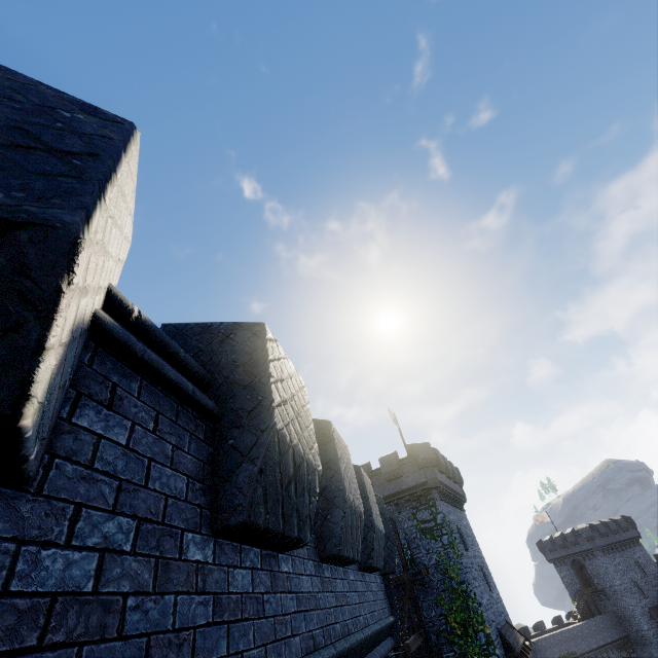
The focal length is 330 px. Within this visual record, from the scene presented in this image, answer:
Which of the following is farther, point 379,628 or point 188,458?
point 379,628

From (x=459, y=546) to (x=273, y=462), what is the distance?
1030 inches

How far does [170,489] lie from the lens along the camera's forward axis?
1979 mm

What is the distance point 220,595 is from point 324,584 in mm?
2483

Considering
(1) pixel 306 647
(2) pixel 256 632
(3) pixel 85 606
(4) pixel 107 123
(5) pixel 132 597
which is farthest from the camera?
(1) pixel 306 647

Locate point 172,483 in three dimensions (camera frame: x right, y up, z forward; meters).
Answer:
(-0.96, -0.95, 2.01)

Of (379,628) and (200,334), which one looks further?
(379,628)

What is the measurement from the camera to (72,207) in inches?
48.3

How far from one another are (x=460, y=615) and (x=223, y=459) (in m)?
25.6

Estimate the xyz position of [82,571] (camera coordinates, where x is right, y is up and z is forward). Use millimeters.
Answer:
(-1000, -983, 1336)

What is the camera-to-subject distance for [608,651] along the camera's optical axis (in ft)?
147

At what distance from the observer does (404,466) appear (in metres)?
25.7

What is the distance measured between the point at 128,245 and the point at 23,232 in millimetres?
1796

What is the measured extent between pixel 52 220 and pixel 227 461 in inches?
76.0

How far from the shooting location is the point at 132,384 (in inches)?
77.2

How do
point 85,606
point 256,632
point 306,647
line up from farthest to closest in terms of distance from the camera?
point 306,647 > point 256,632 > point 85,606

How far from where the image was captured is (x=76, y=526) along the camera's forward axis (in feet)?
4.50

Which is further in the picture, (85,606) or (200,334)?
(200,334)

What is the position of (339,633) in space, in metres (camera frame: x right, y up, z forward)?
(0.13, -3.70, 3.99)

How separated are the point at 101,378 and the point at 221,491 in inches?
46.1

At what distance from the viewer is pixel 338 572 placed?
480cm

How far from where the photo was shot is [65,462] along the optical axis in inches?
55.7

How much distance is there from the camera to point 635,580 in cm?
4888
